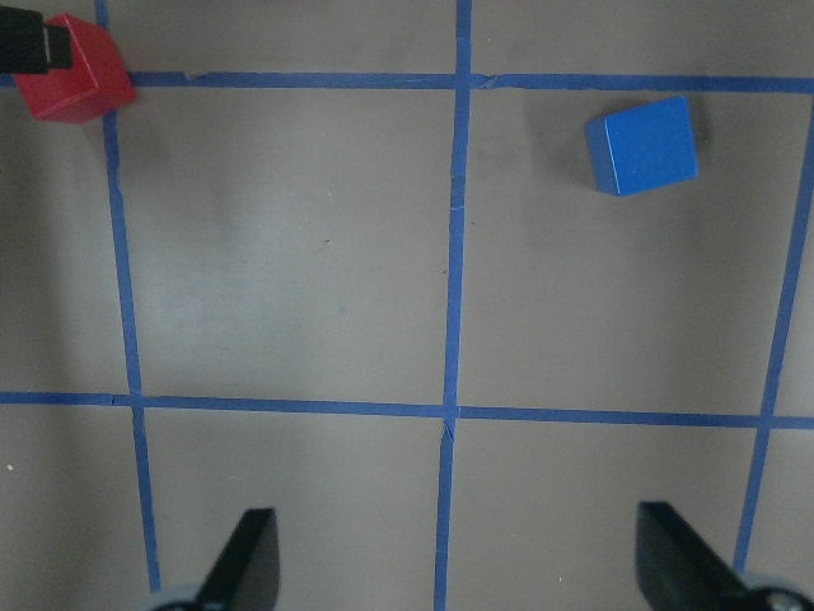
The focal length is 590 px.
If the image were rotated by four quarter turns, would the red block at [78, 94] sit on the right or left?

Left.

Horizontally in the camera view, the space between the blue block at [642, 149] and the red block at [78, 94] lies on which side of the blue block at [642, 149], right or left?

Left.

